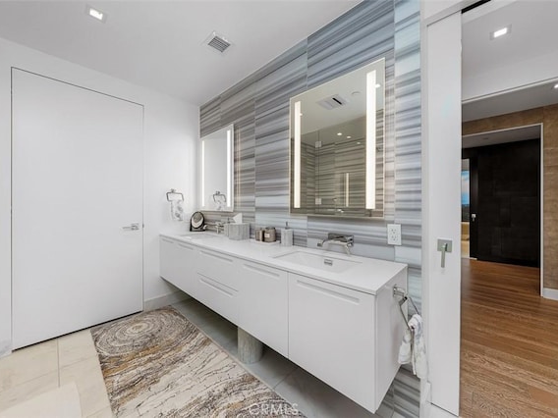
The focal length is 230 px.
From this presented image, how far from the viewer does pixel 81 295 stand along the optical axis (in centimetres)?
225

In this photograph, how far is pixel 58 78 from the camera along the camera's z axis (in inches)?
84.1

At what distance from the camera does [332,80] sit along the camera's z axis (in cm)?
176

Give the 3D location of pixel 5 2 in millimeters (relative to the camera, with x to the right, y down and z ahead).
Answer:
(-1884, -1422, 1545)

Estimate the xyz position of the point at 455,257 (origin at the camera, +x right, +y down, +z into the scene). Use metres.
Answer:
(0.98, 0.27, 1.29)

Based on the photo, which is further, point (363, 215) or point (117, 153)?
point (117, 153)

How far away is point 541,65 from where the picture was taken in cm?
218

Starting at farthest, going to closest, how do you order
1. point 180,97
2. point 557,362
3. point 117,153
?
1. point 180,97
2. point 117,153
3. point 557,362

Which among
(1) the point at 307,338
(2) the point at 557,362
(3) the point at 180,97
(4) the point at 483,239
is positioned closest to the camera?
(1) the point at 307,338

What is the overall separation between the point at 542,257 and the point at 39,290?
234 inches

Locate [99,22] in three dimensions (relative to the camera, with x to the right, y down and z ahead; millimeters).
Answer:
(-1377, -1434, 1732)

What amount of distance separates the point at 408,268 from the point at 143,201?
275 cm

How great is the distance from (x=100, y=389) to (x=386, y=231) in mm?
2218

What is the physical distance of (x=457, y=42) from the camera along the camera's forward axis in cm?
127

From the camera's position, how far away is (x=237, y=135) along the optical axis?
105 inches

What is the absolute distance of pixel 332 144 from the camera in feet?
5.99

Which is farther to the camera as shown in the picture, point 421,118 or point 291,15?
point 291,15

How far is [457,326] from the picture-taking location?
4.31ft

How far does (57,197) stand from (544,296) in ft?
19.4

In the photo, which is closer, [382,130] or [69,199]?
[382,130]

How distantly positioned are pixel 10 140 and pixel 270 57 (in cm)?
238

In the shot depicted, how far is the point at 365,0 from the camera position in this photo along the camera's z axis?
1.57 meters

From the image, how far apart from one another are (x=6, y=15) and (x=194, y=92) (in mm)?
1517
